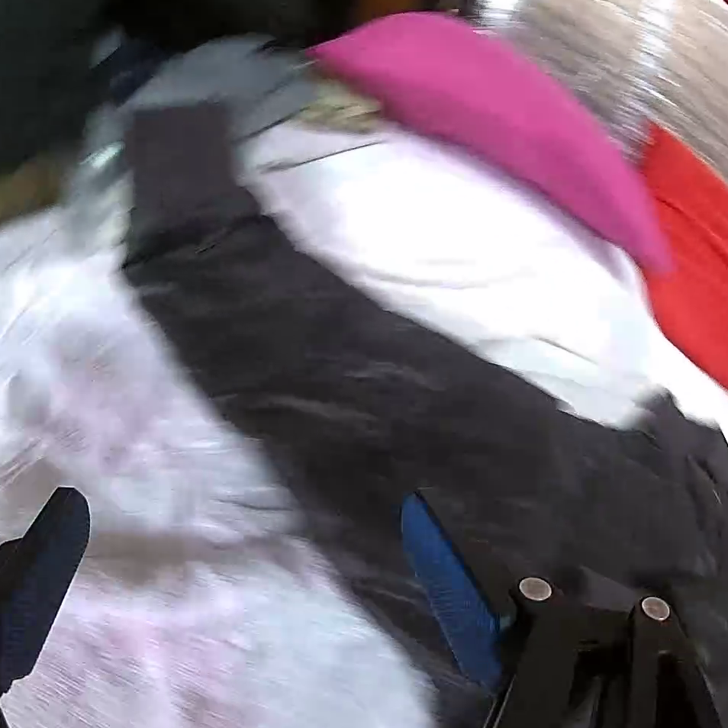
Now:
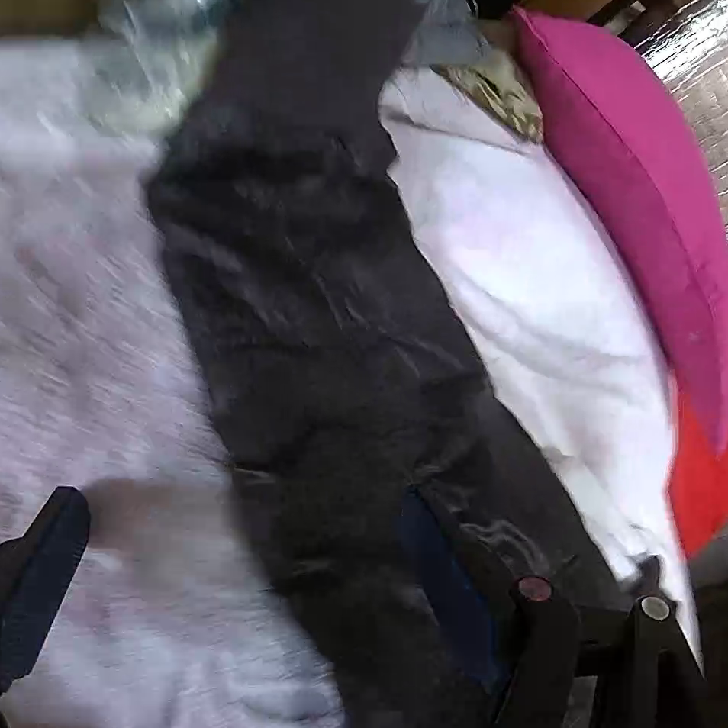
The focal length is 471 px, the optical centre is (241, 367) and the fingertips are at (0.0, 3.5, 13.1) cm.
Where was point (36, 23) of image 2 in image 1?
[25, 207]
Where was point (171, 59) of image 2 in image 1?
[109, 200]
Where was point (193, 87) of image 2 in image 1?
[126, 214]
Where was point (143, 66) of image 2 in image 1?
[95, 209]
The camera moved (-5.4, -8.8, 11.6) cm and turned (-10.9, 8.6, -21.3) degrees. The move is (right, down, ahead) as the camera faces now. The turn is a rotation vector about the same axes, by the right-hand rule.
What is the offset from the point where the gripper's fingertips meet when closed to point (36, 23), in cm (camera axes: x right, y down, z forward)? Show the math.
Same point in image 1: (25, 207)
Lens distortion: too large to triangulate
Depth by eye ≈ 18.5 cm
Right of the camera ≈ -11.1 cm
Down from the camera ≈ -18.6 cm
From the fingertips = (right, down, depth) - fingertips = (-11.1, -18.6, 18.5) - (0.0, 3.5, 13.1) = (-11.1, -22.1, 5.4) cm
Would the fingertips close on that exact spot? no
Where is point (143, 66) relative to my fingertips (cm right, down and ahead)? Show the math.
Same point in image 1: (95, 209)
Lens distortion: too large to triangulate
Depth by eye ≈ 20.5 cm
Right of the camera ≈ -5.1 cm
Down from the camera ≈ -15.7 cm
From the fingertips = (right, down, depth) - fingertips = (-5.1, -15.7, 20.5) - (0.0, 3.5, 13.1) = (-5.1, -19.2, 7.4) cm
Would the fingertips close on that exact spot? no
